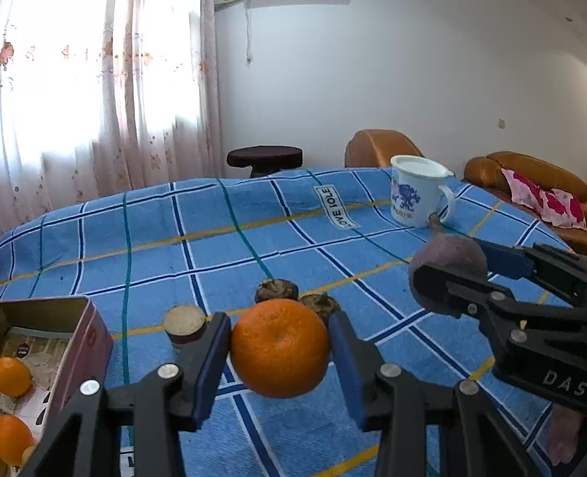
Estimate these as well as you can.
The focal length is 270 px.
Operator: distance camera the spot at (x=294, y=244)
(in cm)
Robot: About 34.5 centimeters.
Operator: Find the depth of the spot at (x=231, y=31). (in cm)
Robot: The spot at (x=231, y=31) sits about 196.0 centimeters away.
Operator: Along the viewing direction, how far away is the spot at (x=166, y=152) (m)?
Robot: 1.591 meters.
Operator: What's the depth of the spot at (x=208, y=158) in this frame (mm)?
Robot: Roughly 2156 millimeters.
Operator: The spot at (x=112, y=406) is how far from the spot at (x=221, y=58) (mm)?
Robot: About 2744 millimeters apart.
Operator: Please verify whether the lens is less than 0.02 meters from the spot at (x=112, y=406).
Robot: no
